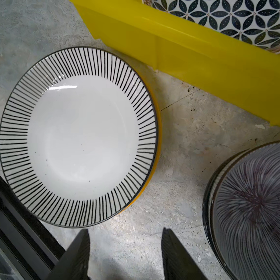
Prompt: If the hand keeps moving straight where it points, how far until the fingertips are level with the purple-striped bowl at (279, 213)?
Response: 5 centimeters ahead.

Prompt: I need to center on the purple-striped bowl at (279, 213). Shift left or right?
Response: The purple-striped bowl at (279, 213)? right.

